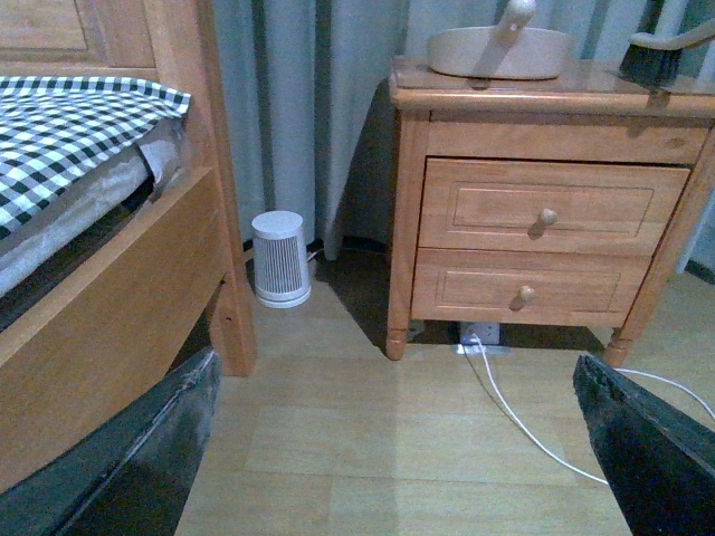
the small white heater span across (mm) ... 124
length estimate for the small white heater (mm) ... 226
viewer distance to the bed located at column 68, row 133 (mm) ... 381
straight-line distance the small white heater located at column 279, row 258 to the bed (mm) ... 606
the small white heater z-depth (mm) ... 976
